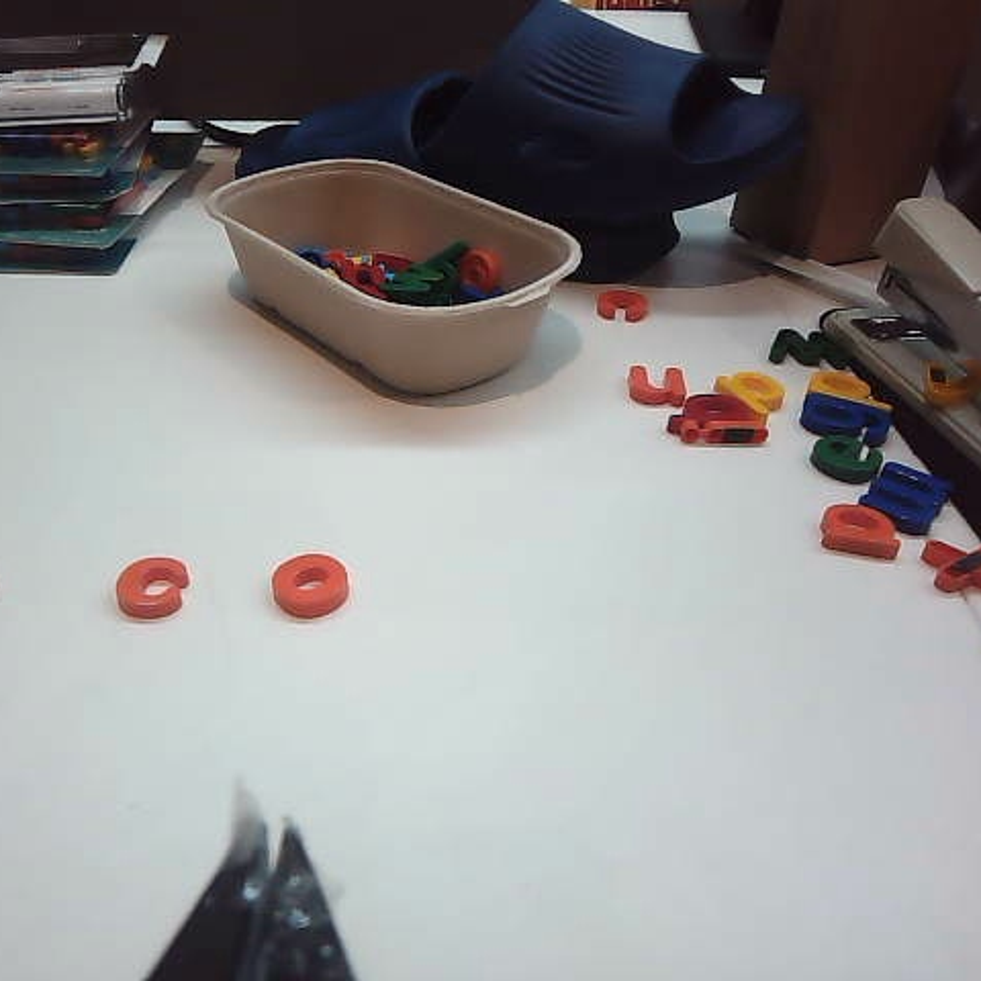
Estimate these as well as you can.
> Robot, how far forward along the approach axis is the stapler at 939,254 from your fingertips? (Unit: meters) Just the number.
0.306
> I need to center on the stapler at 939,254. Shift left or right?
right
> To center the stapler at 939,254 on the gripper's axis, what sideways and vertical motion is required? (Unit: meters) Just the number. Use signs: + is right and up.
[0.233, -0.033]
